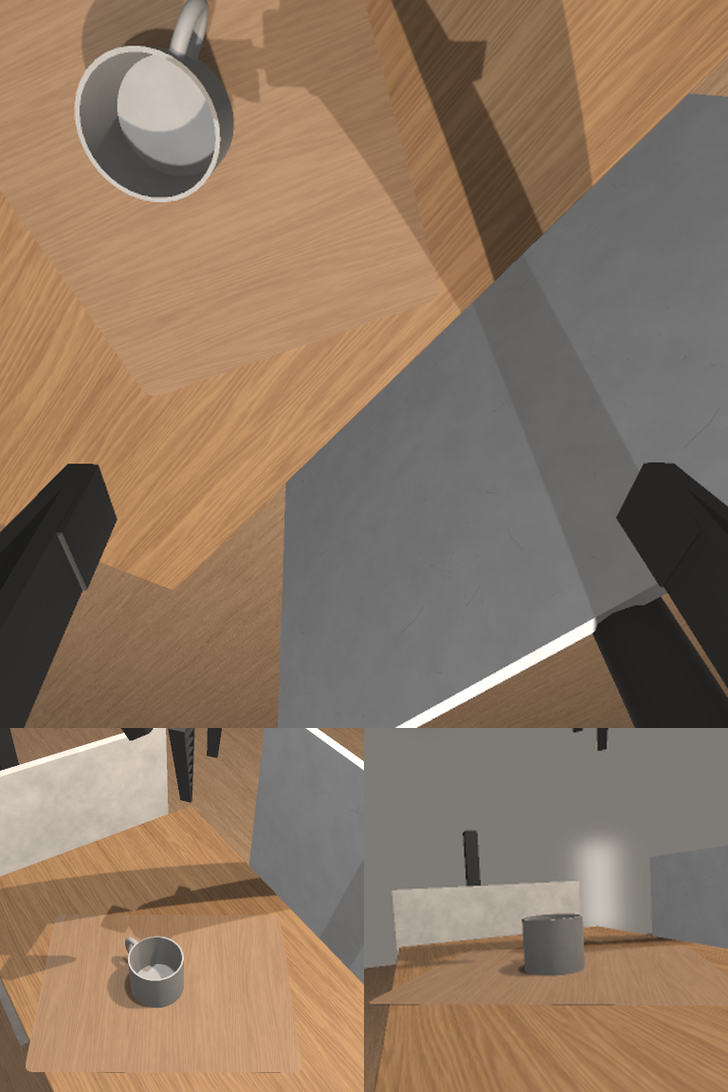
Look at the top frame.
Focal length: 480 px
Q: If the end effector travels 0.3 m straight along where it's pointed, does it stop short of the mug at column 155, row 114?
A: Yes.
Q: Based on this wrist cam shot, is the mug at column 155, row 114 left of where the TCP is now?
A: Yes.
